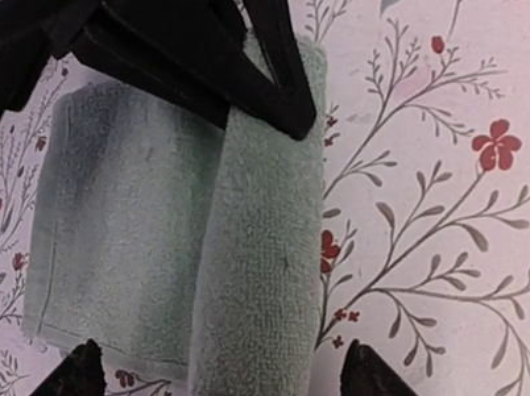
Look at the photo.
In an unaltered print of this photo, which half, left or right, should you tell a friend to check for the part of the sage-green towel at pixel (140, 228)? Return JSON. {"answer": "left"}
Suppose the planner mirrors the frame horizontally. Which side, left or right, holds the sage-green towel at pixel (140, 228)? Return JSON. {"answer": "right"}
